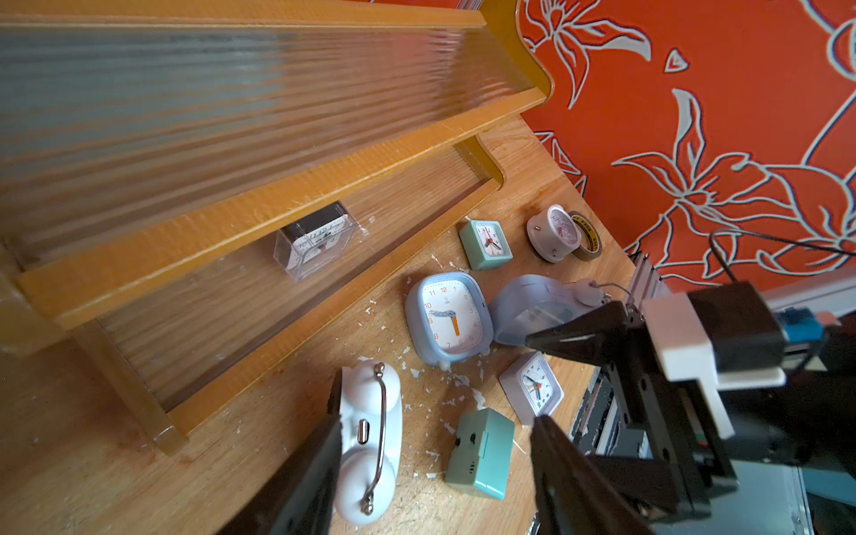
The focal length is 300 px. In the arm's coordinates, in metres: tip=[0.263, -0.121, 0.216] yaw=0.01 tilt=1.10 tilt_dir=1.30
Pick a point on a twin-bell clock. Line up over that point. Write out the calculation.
Twin-bell clock: pixel (370, 440)
Going straight down, the gripper lands at: (313, 446)
Error right in the image ≈ 0.018 m
Error up in the image ≈ 0.002 m
Image right, in the arm's axes = (cos(yaw), sin(yaw)) = (cos(0.01), sin(0.01)) = (1.000, 0.010)
Image up, in the arm's axes = (-sin(yaw), cos(yaw)) = (-0.010, 1.000)
Move = error right * image right + error up * image up = 0.018 * (1.000, 0.010) + 0.002 * (-0.010, 1.000) = (0.018, 0.002) m
Goal = tip + move = (0.263, -0.121) + (0.018, 0.002) = (0.281, -0.119) m
Length of the move = sqrt(0.018^2 + 0.002^2) = 0.018 m
Lined up before moving (within 0.02 m)? 0.018 < 0.02, so yes
